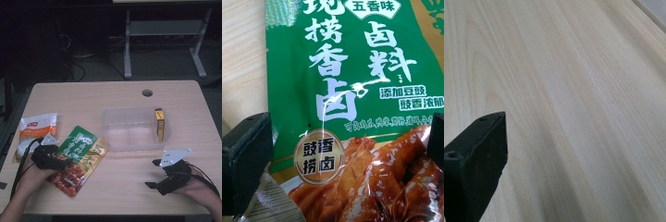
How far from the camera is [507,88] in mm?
163

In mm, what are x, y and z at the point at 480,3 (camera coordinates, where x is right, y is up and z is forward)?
(-69, 99, 211)

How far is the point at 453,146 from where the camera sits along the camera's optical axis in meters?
0.071

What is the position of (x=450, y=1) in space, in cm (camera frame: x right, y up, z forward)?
(-9.7, 10.2, 21.6)

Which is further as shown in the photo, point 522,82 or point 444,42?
point 444,42

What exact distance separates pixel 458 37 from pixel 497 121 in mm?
136

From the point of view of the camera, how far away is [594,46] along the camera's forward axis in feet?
0.574

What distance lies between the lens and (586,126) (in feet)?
0.470

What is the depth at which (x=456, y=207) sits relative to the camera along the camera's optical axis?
0.222 ft

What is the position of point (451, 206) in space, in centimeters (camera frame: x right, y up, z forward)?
(-3.0, -2.8, 6.8)

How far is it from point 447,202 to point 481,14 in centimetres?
18.1

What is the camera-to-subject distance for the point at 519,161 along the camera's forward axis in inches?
5.38

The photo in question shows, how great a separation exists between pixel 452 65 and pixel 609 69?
119mm

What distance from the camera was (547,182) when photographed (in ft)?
0.422

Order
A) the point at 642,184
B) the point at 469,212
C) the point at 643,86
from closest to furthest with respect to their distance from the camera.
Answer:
the point at 469,212 → the point at 642,184 → the point at 643,86

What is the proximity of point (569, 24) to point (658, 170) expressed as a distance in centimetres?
13.2

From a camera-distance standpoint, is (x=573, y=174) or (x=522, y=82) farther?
(x=522, y=82)

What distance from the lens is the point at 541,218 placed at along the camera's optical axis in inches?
4.74

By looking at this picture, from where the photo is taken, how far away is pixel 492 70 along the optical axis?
0.565ft

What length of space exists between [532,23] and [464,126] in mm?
103

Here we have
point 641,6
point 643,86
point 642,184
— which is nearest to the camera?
point 642,184

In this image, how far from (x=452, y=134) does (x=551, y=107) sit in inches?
2.59

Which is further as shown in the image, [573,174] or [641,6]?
[641,6]
